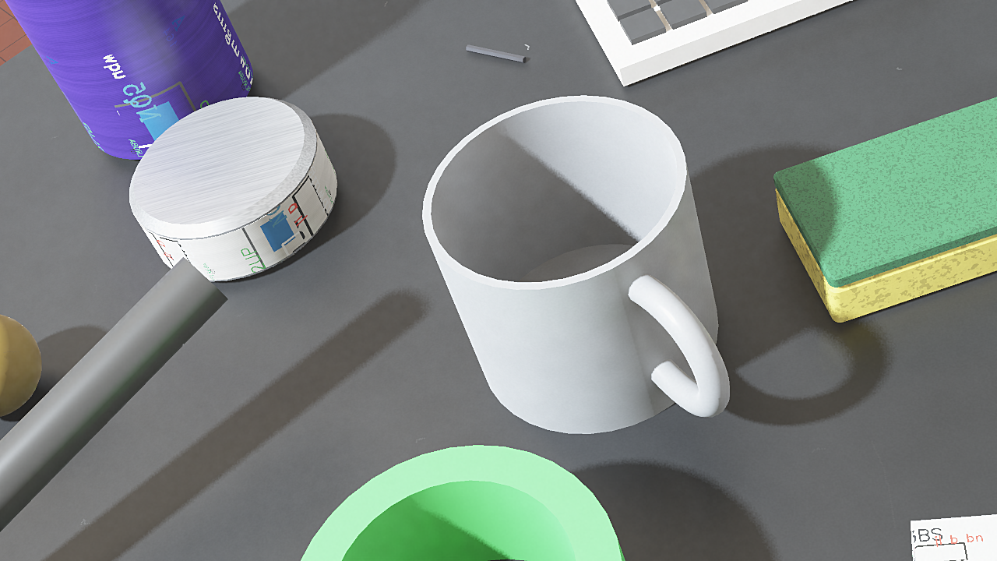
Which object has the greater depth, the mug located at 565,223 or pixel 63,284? pixel 63,284
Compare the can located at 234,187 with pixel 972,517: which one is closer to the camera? pixel 972,517
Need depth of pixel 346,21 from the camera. 69.3 cm
